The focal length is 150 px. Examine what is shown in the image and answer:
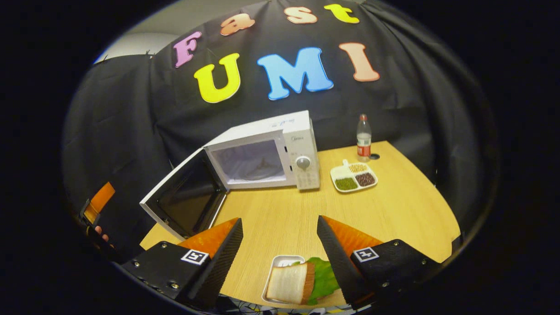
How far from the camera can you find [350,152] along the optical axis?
0.690 meters

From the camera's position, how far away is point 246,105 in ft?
2.394

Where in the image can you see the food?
(290,284)

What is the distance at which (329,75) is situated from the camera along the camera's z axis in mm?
602

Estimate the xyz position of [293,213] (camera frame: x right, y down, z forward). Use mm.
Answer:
(42, 194, 413)

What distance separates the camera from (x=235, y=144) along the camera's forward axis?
470 millimetres

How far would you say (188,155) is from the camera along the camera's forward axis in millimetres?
916

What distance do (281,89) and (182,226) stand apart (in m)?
0.773

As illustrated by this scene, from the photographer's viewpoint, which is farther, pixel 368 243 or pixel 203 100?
pixel 203 100

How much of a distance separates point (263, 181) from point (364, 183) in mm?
379

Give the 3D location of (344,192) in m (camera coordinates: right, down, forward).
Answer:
(0.217, 0.135, 0.443)

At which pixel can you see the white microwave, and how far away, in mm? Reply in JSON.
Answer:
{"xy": [299, 141], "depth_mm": 413}

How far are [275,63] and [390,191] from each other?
0.814 m

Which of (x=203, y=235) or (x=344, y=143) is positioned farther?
(x=344, y=143)

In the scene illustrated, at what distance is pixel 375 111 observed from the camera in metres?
0.629

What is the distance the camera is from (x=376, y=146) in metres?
0.667

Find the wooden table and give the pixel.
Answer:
(405, 210)

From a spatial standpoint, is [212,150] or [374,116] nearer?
[212,150]

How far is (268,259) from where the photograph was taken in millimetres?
274

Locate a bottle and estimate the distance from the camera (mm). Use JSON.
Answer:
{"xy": [362, 138], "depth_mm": 521}

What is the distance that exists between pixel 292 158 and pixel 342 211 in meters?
0.240
